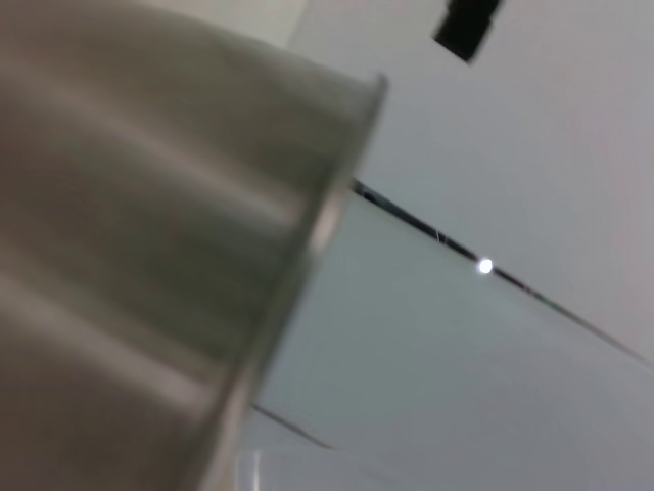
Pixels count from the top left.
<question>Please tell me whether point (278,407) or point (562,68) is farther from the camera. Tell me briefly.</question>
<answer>Looks like point (562,68).</answer>
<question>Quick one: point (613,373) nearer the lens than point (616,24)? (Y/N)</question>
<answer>N.</answer>
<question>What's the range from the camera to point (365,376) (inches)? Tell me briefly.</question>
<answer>Estimated at 23.7 inches.</answer>
